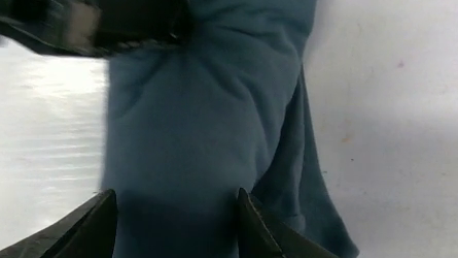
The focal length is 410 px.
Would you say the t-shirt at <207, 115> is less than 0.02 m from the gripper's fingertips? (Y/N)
N
